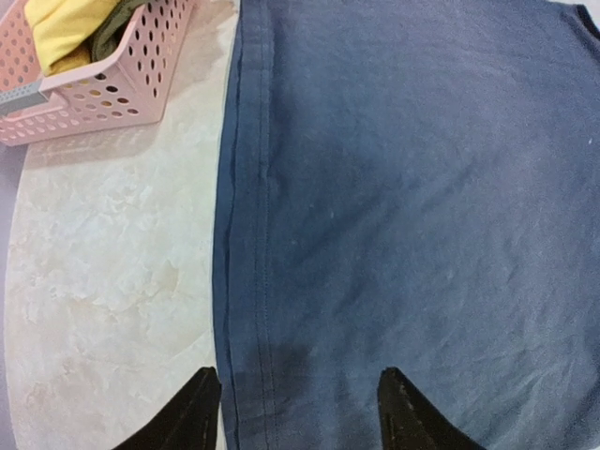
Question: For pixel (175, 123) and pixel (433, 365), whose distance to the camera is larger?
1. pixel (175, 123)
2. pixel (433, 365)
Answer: 1.

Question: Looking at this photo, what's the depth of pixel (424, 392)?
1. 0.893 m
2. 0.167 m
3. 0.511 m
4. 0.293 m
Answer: 2.

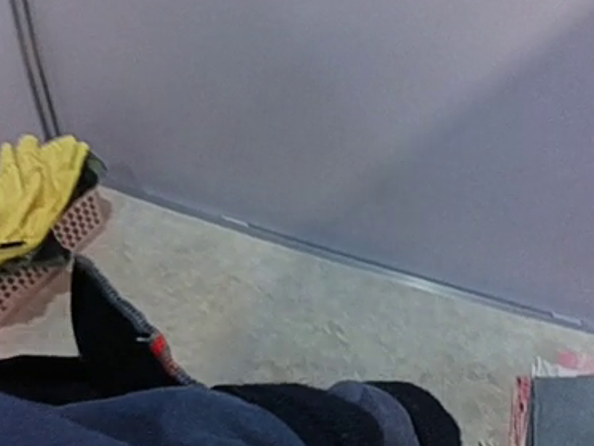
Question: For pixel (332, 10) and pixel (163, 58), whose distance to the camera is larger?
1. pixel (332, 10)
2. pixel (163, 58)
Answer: 2.

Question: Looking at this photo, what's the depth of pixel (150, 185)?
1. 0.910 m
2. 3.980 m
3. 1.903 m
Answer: 1.

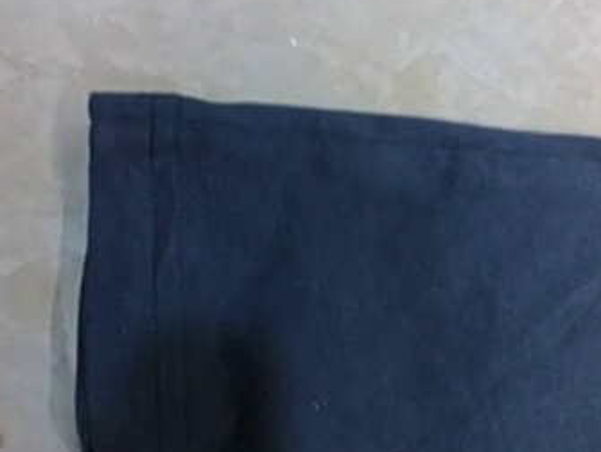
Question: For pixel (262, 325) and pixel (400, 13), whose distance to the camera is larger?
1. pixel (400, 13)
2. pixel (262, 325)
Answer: 1.

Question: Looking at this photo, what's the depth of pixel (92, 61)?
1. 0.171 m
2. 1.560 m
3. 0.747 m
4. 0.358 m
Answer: 1.

